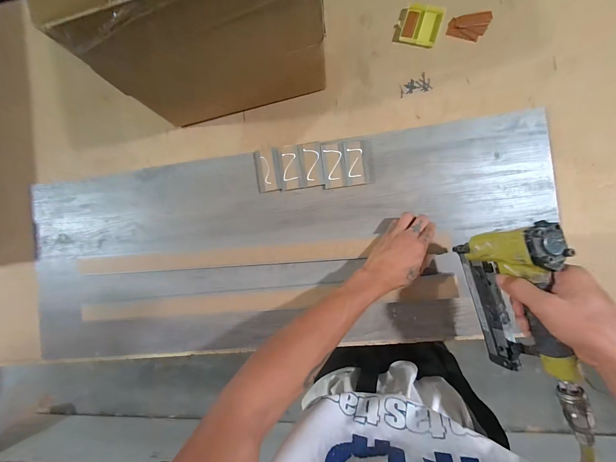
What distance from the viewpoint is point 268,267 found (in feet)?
1.60

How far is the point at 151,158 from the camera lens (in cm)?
53.9

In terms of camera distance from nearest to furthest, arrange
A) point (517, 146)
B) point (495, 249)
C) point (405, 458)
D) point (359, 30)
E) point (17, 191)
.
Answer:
point (405, 458) < point (495, 249) < point (517, 146) < point (359, 30) < point (17, 191)

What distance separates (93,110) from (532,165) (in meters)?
0.80

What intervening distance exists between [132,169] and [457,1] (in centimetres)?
69.2

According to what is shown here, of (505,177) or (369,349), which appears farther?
(369,349)

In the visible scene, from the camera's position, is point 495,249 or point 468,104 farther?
point 468,104

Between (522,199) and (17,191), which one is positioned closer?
(522,199)

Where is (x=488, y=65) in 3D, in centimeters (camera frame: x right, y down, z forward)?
(31.8, -29.0, 46.8)

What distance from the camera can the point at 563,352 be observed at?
0.932 feet

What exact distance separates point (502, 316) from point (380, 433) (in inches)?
8.77

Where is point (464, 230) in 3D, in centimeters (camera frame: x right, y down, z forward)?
(26.7, -0.1, 45.5)

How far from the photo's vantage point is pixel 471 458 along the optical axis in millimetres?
295

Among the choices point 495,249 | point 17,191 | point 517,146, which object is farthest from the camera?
point 17,191

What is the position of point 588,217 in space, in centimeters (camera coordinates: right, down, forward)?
(46.6, -2.3, 44.3)

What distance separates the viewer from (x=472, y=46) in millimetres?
472

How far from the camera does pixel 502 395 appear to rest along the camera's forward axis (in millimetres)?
1307

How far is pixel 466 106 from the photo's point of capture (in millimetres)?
476

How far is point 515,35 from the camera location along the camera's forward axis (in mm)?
466

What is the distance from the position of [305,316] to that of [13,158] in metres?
0.80

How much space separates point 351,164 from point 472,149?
8.14 inches

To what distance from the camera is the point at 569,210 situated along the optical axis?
448 mm

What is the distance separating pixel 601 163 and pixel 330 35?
51.5cm
